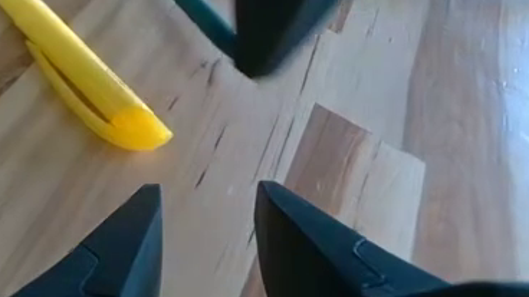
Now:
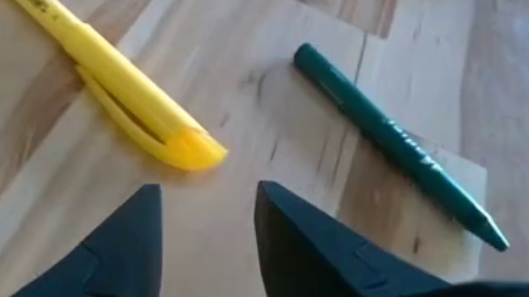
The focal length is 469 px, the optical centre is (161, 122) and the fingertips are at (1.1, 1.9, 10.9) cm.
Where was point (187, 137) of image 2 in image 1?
[134, 118]
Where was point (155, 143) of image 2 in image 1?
[101, 123]
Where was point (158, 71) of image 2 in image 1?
[110, 51]
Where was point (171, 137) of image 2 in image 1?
[118, 117]
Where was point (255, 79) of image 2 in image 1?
[207, 64]
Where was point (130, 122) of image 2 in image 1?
[77, 100]
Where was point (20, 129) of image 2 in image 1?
out of view
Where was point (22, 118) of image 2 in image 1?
out of view
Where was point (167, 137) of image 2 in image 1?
[114, 117]
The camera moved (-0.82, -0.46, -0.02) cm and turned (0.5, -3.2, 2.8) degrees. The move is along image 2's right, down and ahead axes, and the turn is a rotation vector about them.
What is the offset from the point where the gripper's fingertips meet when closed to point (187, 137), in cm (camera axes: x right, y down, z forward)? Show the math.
In image 1: (134, 118)
Lens distortion: small
Without the rotation = (134, 118) rotated by (-0.5, 3.2, -2.8) degrees = (160, 123)
Disparity in x = 160 - 187 = -27 px
Pixels from centre = 160 - 161 = -1 px
Depth = (focal length * move right - pixels from centre * move ahead) / disparity = (469 * (-0.82) - (-1) * (-0.02)) / (-27) = (-384.58 - 0.02) / (-27) = -384.6 / (-27) = 14.2 cm
Right of the camera = (x - centre x) * depth / focal length = (187 - 161) * 14.2 / 469 = 0.8 cm
Down from the camera = (y - centre y) * depth / focal length = (137 - 122) * 14.2 / 469 = 0.5 cm
From the fingertips = (right, down, depth) - fingertips = (0.8, 0.5, 14.2) - (1.1, 1.9, 10.9) = (-0.3, -1.4, 3.3) cm
Is that point where the fingertips would close? no
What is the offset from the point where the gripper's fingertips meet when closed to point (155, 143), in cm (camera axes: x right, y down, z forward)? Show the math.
In image 1: (101, 123)
Lens distortion: small
Without the rotation = (101, 123) rotated by (-0.5, 3.2, -2.8) degrees = (128, 129)
Disparity in x = 128 - 155 = -27 px
Pixels from centre = 128 - 161 = -33 px
Depth = (focal length * move right - pixels from centre * move ahead) / disparity = (469 * (-0.82) - (-33) * (-0.02)) / (-27) = (-384.58 - 0.66) / (-27) = -385.24 / (-27) = 14.3 cm
Right of the camera = (x - centre x) * depth / focal length = (155 - 161) * 14.3 / 469 = -0.2 cm
Down from the camera = (y - centre y) * depth / focal length = (143 - 122) * 14.3 / 469 = 0.6 cm
From the fingertips = (right, down, depth) - fingertips = (-0.2, 0.6, 14.3) - (1.1, 1.9, 10.9) = (-1.3, -1.3, 3.4) cm
Is that point where the fingertips would close? no
